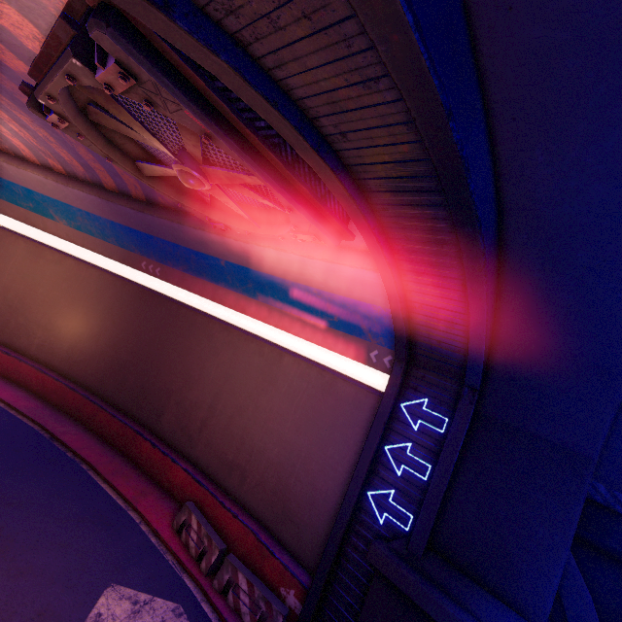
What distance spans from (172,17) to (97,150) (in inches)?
243

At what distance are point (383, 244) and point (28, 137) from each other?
16350mm

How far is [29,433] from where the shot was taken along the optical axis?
1382cm

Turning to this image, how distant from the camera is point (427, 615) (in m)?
7.54

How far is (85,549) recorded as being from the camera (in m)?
9.59

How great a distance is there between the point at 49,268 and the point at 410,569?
2307 cm

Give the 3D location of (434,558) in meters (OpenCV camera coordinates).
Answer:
(3.22, 6.42, 8.07)

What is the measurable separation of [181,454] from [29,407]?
8.36 meters

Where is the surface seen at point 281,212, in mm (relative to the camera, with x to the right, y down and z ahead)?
(-810, -2696, 8500)

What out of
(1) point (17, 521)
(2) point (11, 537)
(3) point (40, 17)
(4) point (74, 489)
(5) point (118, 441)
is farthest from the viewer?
(5) point (118, 441)

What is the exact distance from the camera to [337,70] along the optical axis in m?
3.55

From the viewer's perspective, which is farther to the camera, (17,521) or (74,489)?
(74,489)

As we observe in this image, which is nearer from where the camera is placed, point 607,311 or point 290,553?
point 607,311

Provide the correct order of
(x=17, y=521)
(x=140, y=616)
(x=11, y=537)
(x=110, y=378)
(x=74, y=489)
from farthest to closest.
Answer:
(x=110, y=378) > (x=74, y=489) > (x=17, y=521) > (x=11, y=537) > (x=140, y=616)

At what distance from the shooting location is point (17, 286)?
18.7 m

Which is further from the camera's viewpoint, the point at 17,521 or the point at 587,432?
the point at 17,521

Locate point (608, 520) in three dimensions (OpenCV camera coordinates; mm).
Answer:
(8426, 5924, 8797)

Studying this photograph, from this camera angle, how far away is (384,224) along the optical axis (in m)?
6.67

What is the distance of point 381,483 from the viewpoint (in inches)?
370

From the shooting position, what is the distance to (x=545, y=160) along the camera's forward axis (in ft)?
14.2

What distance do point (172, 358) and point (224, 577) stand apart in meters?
9.57

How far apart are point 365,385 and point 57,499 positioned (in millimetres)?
11677

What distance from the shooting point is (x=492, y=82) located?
3.61 meters
